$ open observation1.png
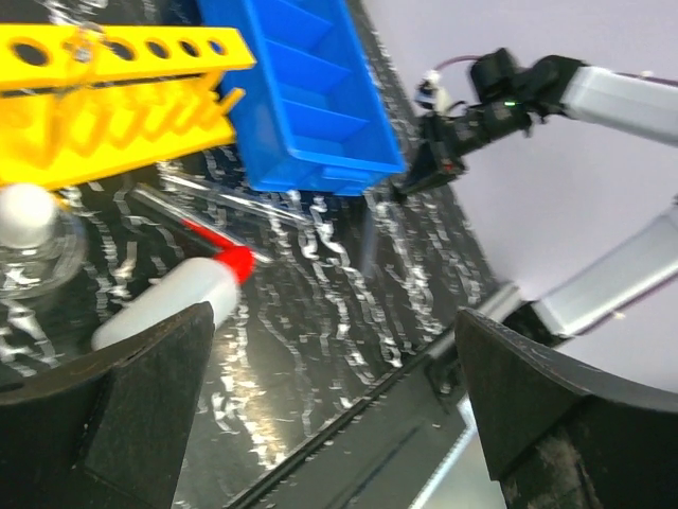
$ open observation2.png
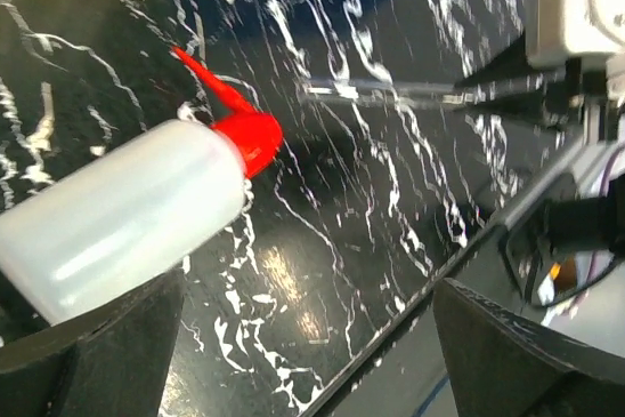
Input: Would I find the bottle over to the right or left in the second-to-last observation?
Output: Left.
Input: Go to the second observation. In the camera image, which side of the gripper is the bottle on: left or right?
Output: Left.
